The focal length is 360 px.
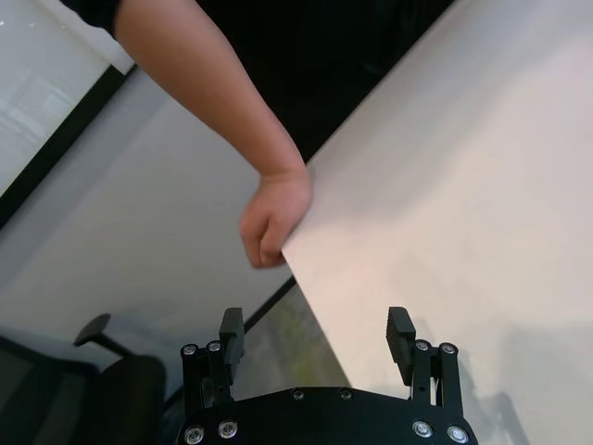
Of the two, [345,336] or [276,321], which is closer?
[345,336]

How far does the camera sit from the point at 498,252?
7.72 inches

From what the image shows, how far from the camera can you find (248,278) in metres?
1.560

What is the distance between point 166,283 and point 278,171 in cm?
120.1

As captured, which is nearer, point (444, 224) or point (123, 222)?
point (444, 224)

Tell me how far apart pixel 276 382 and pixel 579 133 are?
4.400 ft

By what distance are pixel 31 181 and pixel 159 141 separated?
0.401 m

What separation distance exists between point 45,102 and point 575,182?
4.111 feet

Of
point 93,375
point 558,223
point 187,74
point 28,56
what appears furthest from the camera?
point 93,375

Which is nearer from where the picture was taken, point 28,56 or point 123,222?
point 28,56

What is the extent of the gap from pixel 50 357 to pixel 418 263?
1576mm

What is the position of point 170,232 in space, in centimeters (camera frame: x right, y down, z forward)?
(-45.0, 2.2, 134.6)

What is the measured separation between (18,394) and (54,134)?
0.913m

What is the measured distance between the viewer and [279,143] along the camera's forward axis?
0.370 meters

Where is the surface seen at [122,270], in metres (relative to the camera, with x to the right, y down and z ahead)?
(-0.632, 0.164, 1.351)

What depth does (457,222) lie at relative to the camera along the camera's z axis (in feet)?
0.748

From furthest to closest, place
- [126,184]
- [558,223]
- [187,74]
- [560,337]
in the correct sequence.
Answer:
[126,184] → [187,74] → [558,223] → [560,337]

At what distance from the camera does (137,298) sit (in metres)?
1.426

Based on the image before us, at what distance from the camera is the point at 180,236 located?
1.367 meters

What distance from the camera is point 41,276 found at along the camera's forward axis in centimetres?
126.3

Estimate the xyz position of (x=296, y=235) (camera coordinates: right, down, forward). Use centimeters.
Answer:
(0.4, 1.0, 36.3)

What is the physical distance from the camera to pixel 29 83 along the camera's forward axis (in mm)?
1007

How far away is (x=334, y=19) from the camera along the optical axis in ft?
1.491
